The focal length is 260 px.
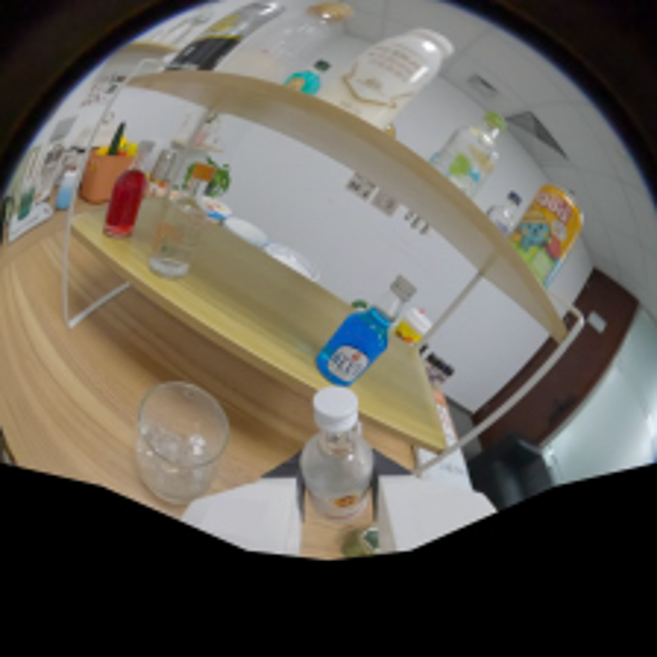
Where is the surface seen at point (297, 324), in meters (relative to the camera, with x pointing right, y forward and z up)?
(-0.030, 0.249, 0.006)

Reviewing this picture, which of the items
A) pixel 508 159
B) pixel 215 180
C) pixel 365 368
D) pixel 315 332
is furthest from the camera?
pixel 508 159

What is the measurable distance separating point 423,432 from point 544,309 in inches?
6.39

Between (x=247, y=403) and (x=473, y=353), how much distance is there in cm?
250.9

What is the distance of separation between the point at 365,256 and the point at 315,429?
1.762m

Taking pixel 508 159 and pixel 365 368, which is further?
pixel 508 159

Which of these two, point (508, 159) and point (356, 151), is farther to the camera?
point (508, 159)

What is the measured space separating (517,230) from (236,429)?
0.368 metres

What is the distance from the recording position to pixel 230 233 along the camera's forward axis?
328 mm

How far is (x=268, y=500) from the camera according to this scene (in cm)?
7.9

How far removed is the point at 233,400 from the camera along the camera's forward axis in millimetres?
323

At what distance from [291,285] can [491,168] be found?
0.823ft

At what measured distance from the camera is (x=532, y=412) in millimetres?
1916

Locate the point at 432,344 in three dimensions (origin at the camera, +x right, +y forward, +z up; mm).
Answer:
(977, 2273, -135)

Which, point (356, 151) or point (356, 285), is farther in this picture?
point (356, 285)

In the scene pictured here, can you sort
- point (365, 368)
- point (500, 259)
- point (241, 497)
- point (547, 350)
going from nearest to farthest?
point (241, 497) → point (500, 259) → point (365, 368) → point (547, 350)

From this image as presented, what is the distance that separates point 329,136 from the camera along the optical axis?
0.145 m

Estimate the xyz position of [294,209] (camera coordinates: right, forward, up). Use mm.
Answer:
(-260, 1805, 927)

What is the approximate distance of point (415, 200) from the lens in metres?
0.201

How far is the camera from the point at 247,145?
1552 mm

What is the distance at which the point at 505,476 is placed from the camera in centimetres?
122.6

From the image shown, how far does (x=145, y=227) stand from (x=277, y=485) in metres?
0.287

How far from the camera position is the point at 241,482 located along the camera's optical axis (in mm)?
240
